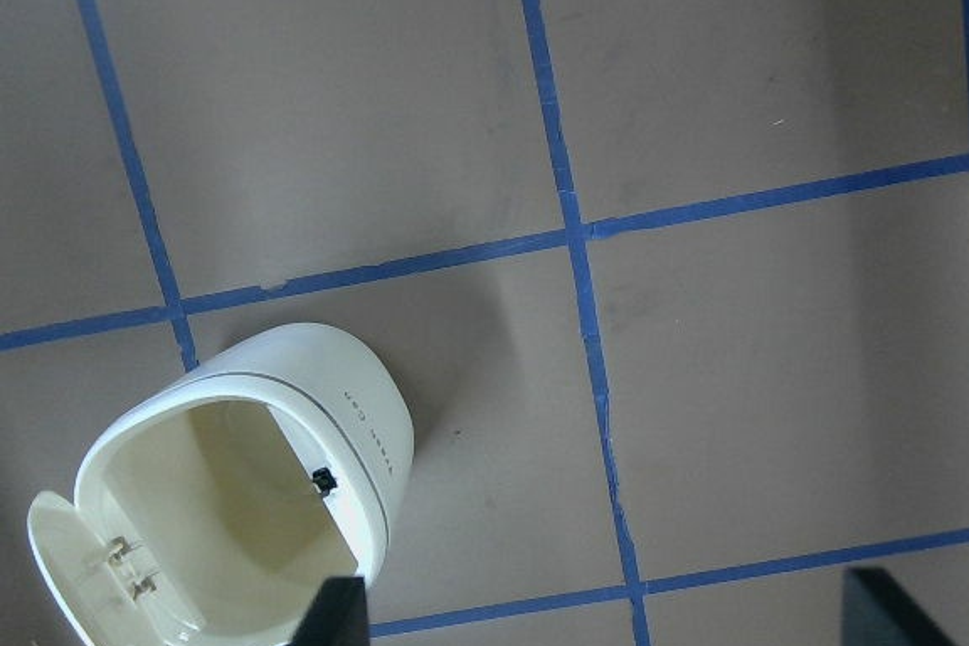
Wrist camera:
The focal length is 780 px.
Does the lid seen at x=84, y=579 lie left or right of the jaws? Left, no doubt.
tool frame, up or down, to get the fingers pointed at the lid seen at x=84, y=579 You'd move down.
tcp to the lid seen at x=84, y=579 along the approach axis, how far It's 0.163 m.
